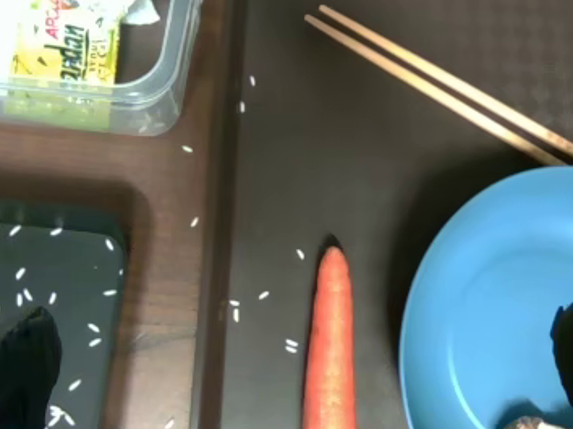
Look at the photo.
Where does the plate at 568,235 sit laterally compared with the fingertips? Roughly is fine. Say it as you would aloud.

Right: one hundred fifty-seven millimetres

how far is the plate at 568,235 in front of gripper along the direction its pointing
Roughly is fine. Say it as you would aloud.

One hundred eighty-nine millimetres

